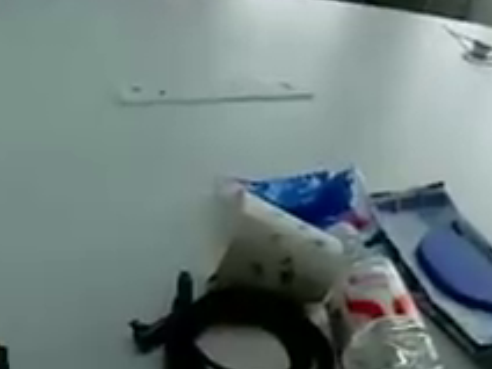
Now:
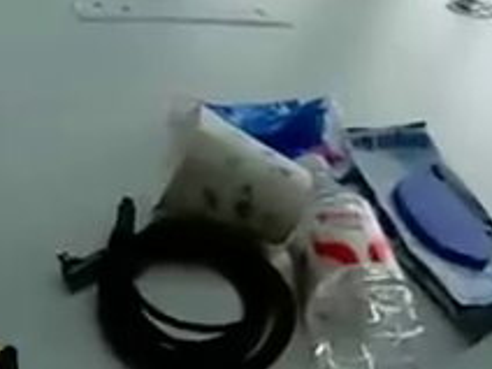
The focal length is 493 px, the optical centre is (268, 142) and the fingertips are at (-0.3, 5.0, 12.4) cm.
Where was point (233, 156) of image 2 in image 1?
[274, 233]
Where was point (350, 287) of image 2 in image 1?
[380, 336]
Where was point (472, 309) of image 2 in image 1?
[489, 348]
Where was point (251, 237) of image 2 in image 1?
[293, 300]
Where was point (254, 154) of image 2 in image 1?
[291, 229]
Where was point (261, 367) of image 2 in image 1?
out of view
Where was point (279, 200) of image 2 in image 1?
[315, 268]
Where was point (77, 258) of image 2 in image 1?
[146, 325]
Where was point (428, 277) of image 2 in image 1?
[449, 322]
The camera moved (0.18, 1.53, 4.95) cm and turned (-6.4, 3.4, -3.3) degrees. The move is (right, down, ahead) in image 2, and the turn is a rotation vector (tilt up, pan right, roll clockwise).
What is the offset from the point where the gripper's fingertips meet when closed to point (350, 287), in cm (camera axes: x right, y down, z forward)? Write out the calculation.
Match in image 1: (380, 336)
Lens distortion: too large to triangulate
Estimated depth ~ 24.9 cm
Right of the camera ~ 4.3 cm
Down from the camera ~ 7.6 cm
Offset = (right, down, depth) - fingertips = (4.3, 7.6, 24.9) - (-0.3, 5.0, 12.4) = (4.6, 2.6, 12.5) cm
Between the fingers? no
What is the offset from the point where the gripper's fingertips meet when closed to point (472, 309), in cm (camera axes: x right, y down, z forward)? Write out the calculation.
Match in image 1: (489, 348)
Lens distortion: too large to triangulate
Estimated depth ~ 29.9 cm
Right of the camera ~ 13.8 cm
Down from the camera ~ 11.3 cm
Offset = (right, down, depth) - fingertips = (13.8, 11.3, 29.9) - (-0.3, 5.0, 12.4) = (14.1, 6.3, 17.5) cm
Between the fingers? no
